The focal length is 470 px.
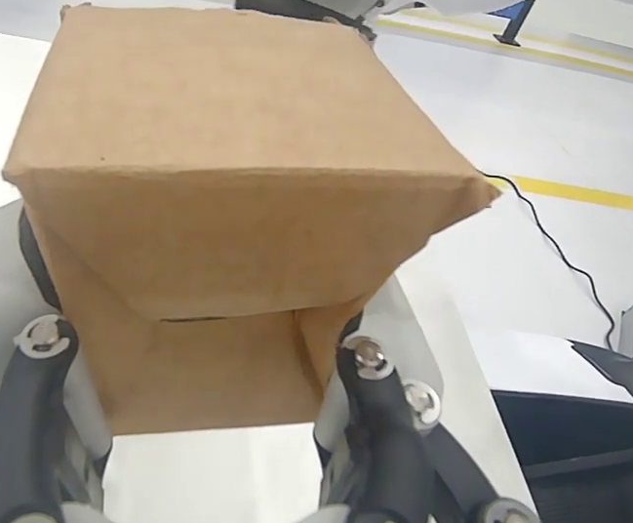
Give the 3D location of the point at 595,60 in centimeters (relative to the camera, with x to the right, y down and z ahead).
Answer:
(184.4, -134.3, 341.9)

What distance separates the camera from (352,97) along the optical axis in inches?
3.92

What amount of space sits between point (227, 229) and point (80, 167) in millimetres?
28

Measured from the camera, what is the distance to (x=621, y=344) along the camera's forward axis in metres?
1.475

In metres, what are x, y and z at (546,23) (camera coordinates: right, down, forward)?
(1.543, -1.602, 3.398)

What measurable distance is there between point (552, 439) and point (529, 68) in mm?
2786

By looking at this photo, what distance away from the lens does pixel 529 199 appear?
1.929 meters

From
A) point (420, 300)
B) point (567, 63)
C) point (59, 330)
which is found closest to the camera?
point (59, 330)

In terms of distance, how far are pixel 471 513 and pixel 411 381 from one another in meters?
0.025

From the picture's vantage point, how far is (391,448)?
3.29 inches

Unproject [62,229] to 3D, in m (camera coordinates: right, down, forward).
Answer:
(-0.043, -0.005, 0.073)

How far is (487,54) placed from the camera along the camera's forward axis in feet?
9.900

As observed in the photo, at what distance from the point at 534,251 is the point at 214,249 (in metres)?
1.765

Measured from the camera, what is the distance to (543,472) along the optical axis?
0.732m

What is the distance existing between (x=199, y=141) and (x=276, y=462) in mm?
268

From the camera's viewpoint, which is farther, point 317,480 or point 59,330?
point 317,480

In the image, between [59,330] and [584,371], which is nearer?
[59,330]

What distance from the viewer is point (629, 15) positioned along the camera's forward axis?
3.404 metres

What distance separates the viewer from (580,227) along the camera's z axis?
189.0cm

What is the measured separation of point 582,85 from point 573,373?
2.745 meters

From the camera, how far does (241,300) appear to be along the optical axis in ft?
0.333

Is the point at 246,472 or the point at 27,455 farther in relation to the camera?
the point at 246,472

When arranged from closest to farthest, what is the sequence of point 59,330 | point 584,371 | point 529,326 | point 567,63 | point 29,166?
point 29,166 → point 59,330 → point 584,371 → point 529,326 → point 567,63
